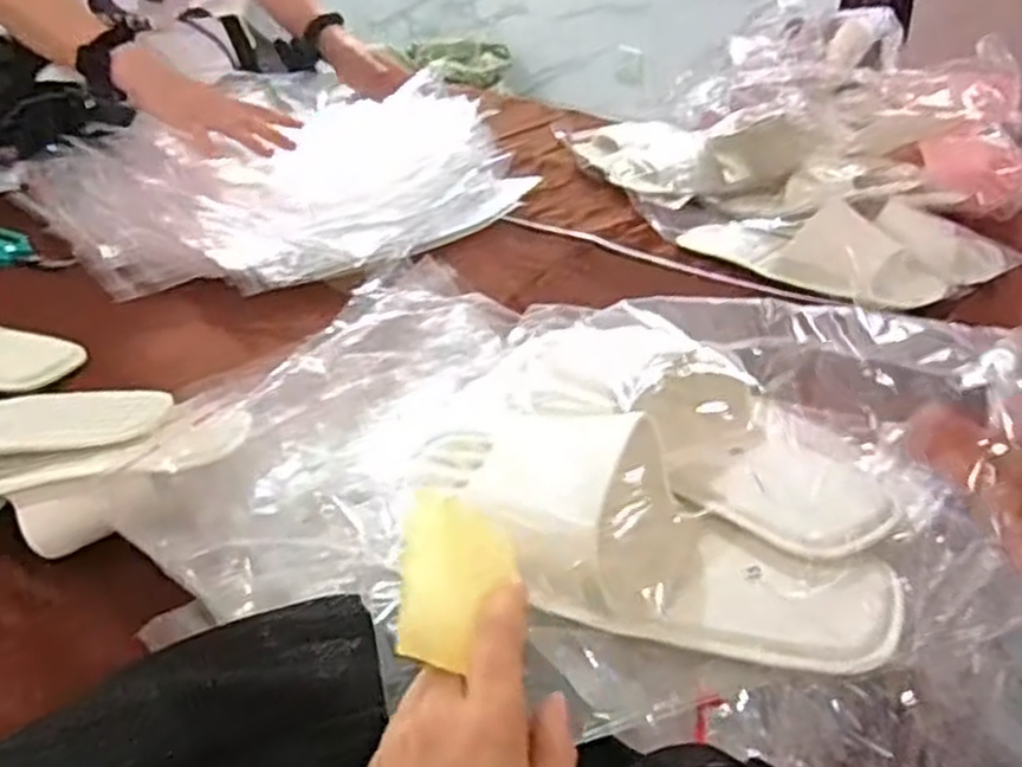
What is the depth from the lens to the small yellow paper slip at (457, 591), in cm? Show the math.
Edge pixels: (457, 497), (457, 675)
Actual size across the view ≈ 7.3 cm
Size in pixels = 675 - 497 = 178 px
Focal length ≈ 920 px
Depth = focal length * actual size / size in pixels = 920 * 7.3 / 178 = 37.7 cm
